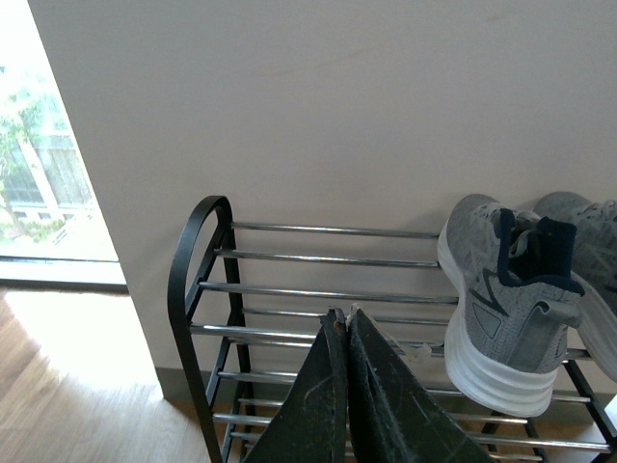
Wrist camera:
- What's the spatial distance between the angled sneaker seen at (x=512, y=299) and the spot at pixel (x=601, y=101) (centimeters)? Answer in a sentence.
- The actual distance between the angled sneaker seen at (x=512, y=299) and the spot at pixel (x=601, y=101) is close to 31.8 centimeters.
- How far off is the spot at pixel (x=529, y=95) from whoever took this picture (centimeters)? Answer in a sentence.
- The spot at pixel (x=529, y=95) sits 41.3 centimeters from the camera.
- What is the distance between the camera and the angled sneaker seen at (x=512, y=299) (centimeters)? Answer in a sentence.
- From where the picture was taken, the angled sneaker seen at (x=512, y=299) is about 23.9 centimeters away.
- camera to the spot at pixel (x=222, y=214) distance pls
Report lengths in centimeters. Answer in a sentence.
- Looking through the camera, the spot at pixel (x=222, y=214) is about 44.7 centimeters away.
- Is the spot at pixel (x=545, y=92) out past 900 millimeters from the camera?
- No
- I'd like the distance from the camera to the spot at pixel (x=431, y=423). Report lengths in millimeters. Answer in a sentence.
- The estimated depth of the spot at pixel (x=431, y=423) from the camera is 62 millimeters.
